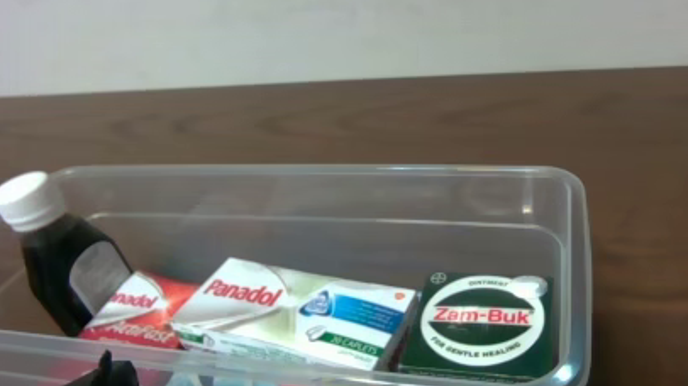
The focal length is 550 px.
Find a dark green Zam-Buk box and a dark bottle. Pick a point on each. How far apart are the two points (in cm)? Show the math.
Dark green Zam-Buk box: pixel (482, 337), depth ≈ 24.0 cm
Dark bottle: pixel (75, 263), depth ≈ 31.3 cm
Offset across the image ≈ 22.5 cm
Depth offset = 31.3 − 24.0 = 7.3 cm
Straight-line distance = √(offset across the image² + depth offset²) = √(22.5² + 7.3²) = 23.7 cm
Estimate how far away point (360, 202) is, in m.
0.313
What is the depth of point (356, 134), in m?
0.534
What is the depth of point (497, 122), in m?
0.514
